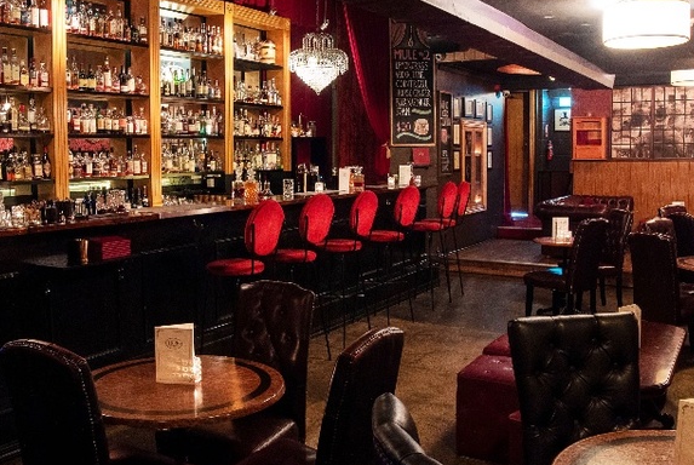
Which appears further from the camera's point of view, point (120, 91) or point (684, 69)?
point (684, 69)

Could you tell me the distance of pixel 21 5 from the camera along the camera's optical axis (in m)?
6.10

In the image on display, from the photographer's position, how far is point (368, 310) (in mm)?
7462

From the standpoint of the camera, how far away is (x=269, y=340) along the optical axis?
11.3 ft

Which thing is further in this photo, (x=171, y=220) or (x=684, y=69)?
(x=684, y=69)

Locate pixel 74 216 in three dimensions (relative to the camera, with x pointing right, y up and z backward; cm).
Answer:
(-170, 10, -495)

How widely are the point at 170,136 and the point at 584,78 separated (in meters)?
5.77

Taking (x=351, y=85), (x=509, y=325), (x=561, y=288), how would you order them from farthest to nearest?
(x=351, y=85), (x=561, y=288), (x=509, y=325)

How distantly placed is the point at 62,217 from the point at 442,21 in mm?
2945

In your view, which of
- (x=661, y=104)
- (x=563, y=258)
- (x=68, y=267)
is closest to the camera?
(x=68, y=267)

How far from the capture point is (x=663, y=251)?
513cm

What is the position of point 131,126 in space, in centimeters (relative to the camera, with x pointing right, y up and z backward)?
(-190, 94, -697)

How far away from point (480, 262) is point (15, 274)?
6.76 metres

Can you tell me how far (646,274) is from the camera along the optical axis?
17.3 ft

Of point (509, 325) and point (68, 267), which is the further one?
point (68, 267)

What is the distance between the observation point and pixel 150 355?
5.27m

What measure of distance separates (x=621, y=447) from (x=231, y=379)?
4.76 feet

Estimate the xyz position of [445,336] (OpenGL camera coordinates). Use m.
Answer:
(0.84, -0.89, -6.56)

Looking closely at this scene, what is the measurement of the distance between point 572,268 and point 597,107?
779cm

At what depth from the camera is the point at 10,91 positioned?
6.21 meters

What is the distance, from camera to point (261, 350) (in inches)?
137

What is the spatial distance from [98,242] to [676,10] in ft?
12.4

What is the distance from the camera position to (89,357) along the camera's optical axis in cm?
482
